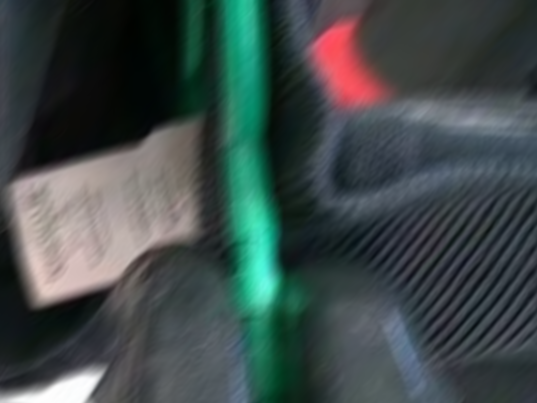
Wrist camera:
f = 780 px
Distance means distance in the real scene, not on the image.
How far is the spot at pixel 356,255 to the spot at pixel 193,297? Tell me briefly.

Around 2.7cm.

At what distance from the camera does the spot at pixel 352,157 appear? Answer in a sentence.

Its depth is about 10.0cm.

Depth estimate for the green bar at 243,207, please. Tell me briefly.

Close to 8.9cm.

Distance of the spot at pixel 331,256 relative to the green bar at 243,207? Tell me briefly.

Around 1.2cm, point to point.

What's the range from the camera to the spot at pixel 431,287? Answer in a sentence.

The camera is 10.6cm from the spot at pixel 431,287.

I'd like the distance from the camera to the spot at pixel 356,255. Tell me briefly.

Approximately 9.5cm.

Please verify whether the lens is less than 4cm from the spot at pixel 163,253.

no

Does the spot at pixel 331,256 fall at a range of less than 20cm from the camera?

yes

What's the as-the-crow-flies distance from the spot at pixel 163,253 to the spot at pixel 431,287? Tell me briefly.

Just about 4.0cm.

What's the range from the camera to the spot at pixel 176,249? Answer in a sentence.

The depth is 8.6cm.

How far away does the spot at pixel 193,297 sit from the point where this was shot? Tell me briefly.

Looks like 7.5cm.

